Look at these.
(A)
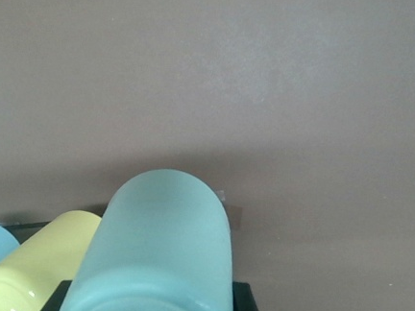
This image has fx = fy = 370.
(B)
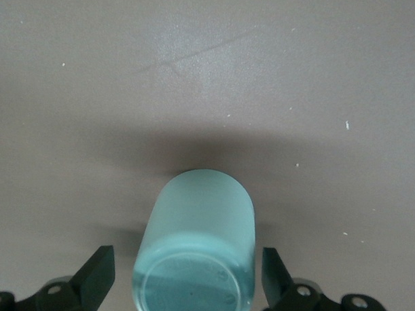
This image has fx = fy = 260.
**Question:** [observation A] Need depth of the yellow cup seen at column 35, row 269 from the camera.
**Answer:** 217 millimeters.

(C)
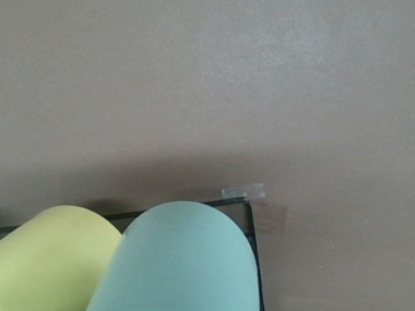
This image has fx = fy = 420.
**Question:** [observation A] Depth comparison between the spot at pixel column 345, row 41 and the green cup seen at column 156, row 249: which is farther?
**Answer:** The spot at pixel column 345, row 41.

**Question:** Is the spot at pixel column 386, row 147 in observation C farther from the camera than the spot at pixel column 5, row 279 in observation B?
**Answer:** Yes.

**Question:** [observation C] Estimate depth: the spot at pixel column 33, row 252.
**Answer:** 186 millimeters.

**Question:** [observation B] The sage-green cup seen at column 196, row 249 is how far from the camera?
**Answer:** 109 millimeters.

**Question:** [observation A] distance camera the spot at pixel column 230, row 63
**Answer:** 346 millimeters.

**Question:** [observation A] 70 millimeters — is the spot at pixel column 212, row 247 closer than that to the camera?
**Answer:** No.

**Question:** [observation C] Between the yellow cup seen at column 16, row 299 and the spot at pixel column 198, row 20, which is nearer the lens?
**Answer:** The yellow cup seen at column 16, row 299.

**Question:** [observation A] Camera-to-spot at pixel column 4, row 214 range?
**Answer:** 368 millimeters.

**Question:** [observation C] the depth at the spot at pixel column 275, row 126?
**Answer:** 300 millimeters.

